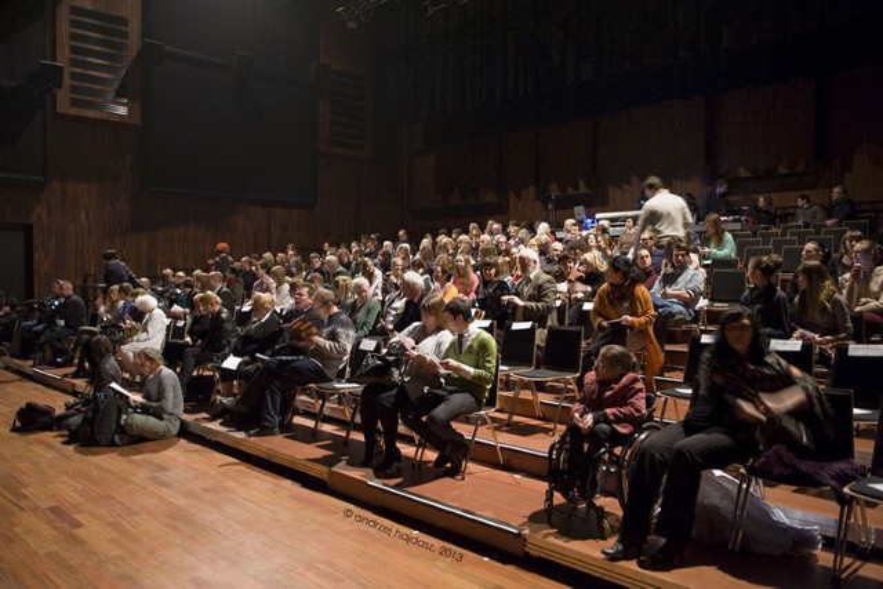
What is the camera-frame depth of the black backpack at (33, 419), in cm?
605.9
